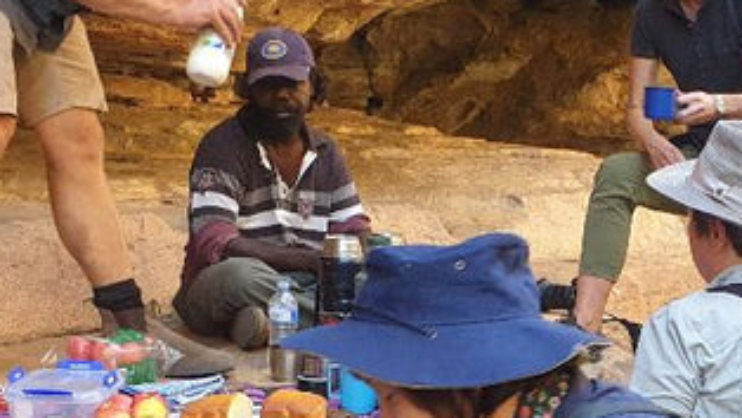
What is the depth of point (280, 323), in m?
5.133
